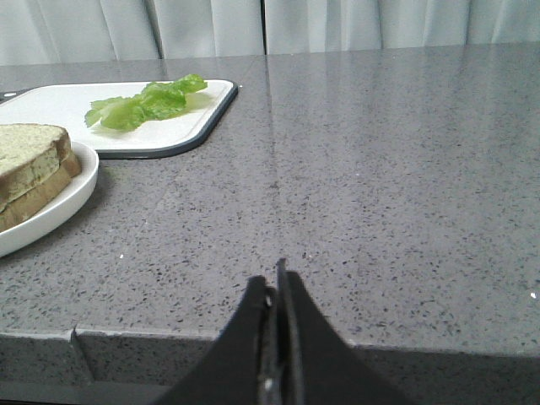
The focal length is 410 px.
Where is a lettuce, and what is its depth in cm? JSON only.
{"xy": [162, 100], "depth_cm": 46.1}
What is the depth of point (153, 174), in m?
0.353
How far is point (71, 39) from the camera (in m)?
0.769
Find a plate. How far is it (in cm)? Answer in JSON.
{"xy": [73, 196], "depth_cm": 28.8}
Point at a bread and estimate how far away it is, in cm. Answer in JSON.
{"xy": [40, 164], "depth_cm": 30.4}
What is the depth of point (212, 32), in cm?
74.0
